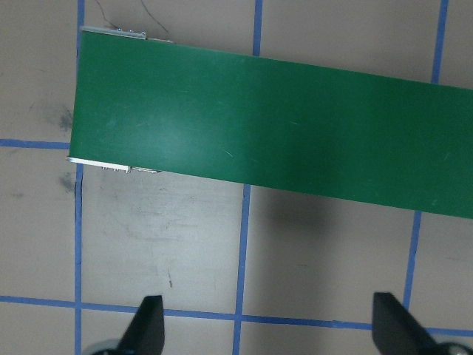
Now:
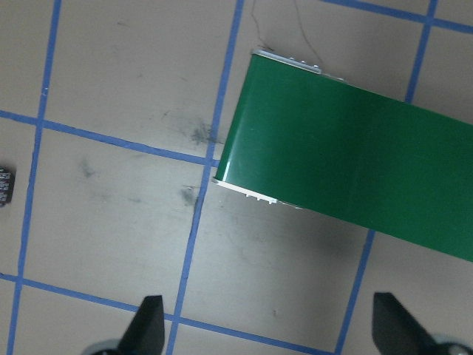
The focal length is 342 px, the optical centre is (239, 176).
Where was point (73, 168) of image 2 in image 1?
out of view
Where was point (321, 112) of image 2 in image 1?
[155, 75]
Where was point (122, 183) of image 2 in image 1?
[2, 180]
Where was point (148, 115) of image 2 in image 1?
[15, 110]
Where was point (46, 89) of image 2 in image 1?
out of view
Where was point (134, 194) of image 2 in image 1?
[15, 188]
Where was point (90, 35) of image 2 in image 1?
out of view
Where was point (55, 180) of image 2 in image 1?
out of view
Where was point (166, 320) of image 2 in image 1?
[68, 308]
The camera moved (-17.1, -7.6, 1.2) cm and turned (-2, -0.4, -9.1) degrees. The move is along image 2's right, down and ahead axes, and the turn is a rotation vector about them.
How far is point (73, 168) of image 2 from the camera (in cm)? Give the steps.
Match in image 1: out of view, so can't triangulate
Estimated depth ≈ 48.7 cm
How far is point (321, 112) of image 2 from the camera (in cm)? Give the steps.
Match in image 1: (155, 75)
Lens distortion: small
With the camera's turn undone = (155, 75) rotated by (2, 0.4, 9.1) degrees = (175, 50)
Shift in x = 175 - 321 = -146 px
Pixels from centre = 175 - 239 = -64 px
Depth = (focal length * move right - pixels from centre * move ahead) / shift = (342 * (-17.1) - (-64) * 1.2) / (-146) = (-5848.2 - (-76.8)) / (-146) = -5771.4 / (-146) = 39.5 cm
